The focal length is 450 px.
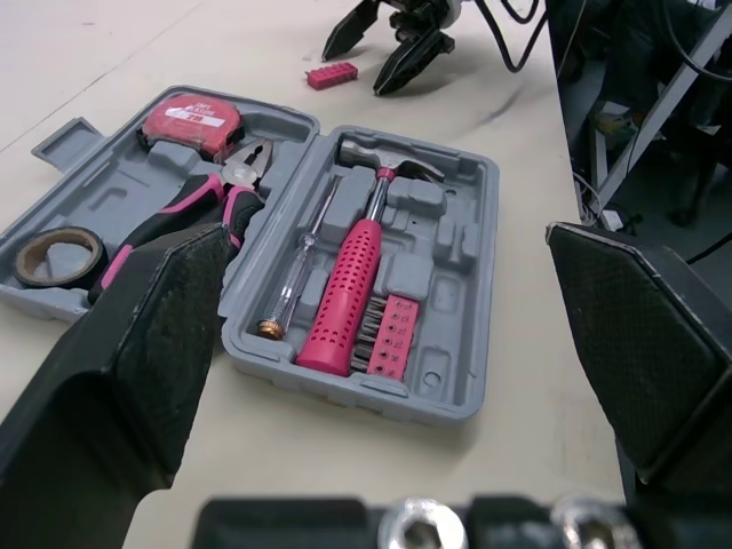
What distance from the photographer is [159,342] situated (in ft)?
0.21

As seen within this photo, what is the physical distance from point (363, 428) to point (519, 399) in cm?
7.7

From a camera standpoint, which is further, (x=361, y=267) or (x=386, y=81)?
(x=386, y=81)

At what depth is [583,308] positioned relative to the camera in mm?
84

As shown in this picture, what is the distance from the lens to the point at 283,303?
0.22 meters

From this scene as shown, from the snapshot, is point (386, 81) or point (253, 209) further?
point (386, 81)

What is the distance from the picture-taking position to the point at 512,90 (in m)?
0.45

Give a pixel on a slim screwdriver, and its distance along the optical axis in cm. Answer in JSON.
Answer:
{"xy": [300, 275], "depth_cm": 23.7}

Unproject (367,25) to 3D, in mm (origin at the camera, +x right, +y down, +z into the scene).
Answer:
(1, -251, 449)

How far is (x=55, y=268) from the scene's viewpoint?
22.4 centimetres

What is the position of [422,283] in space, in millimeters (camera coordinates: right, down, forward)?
(30, 5, 240)

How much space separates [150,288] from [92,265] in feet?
0.64

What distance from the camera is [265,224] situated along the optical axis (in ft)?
0.84

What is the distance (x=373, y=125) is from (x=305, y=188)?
5.46 inches

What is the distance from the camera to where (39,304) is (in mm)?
212

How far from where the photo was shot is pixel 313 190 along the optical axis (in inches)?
11.26

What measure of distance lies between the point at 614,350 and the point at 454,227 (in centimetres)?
21.3
